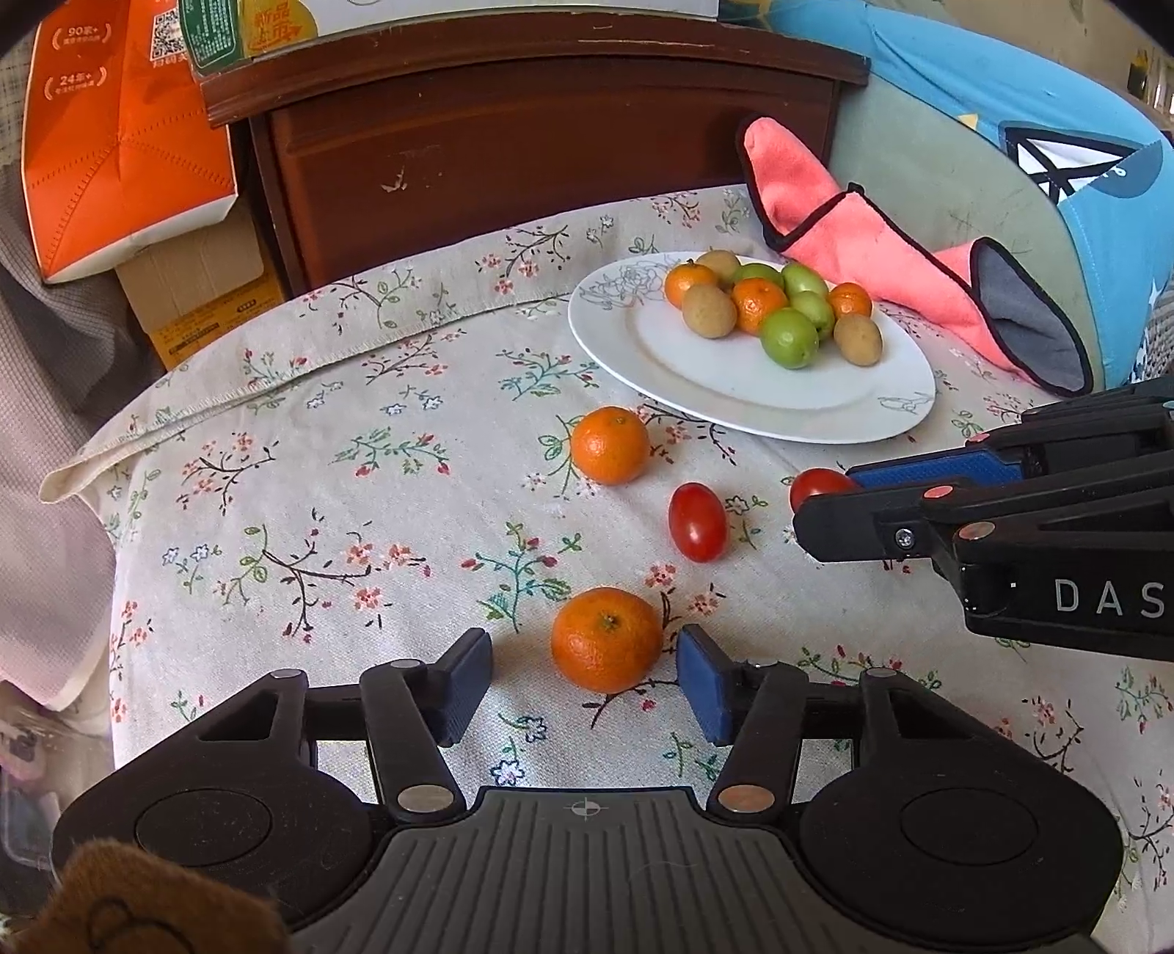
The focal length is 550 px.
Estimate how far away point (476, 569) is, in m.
0.189
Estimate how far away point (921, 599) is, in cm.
17.5
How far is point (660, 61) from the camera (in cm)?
26.6
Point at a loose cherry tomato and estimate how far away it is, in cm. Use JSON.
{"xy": [698, 522], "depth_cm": 18.2}
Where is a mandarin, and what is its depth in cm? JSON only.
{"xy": [606, 639], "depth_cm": 14.5}
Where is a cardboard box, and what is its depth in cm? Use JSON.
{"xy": [206, 294], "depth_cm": 33.6}
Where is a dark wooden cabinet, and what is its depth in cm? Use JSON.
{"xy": [544, 140], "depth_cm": 28.4}
